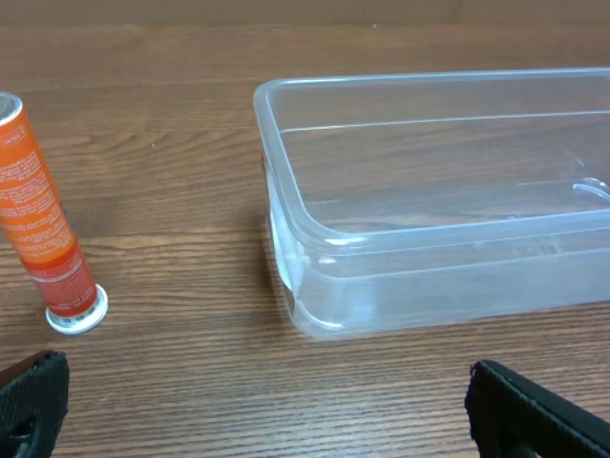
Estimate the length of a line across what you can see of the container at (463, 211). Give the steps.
Actual span ≈ 15.3 cm
Opposite edges: (465, 72), (475, 318)
Apparent span = √((475 - 465)² + (318 - 72)²) = 246 px
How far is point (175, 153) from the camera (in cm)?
35.5
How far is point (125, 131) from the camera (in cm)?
37.3
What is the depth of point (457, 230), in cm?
18.1
